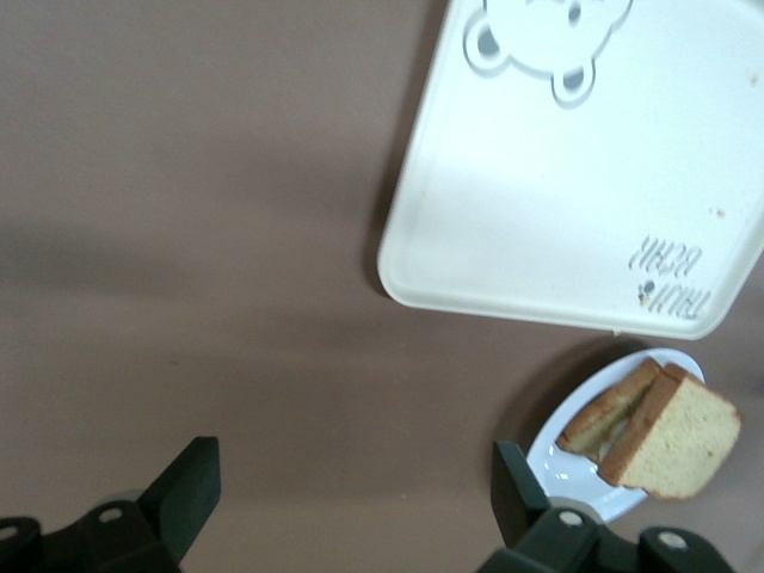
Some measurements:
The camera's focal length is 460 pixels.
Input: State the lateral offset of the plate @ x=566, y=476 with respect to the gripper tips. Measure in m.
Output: Right by 0.192 m.
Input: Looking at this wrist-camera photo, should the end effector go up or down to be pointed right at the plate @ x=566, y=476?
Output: Down.
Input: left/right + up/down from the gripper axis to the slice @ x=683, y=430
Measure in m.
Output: Right by 0.267 m / down by 0.078 m.
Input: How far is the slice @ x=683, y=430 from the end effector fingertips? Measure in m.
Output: Approximately 0.359 m.
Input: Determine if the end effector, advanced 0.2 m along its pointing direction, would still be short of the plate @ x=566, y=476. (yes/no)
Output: Yes.
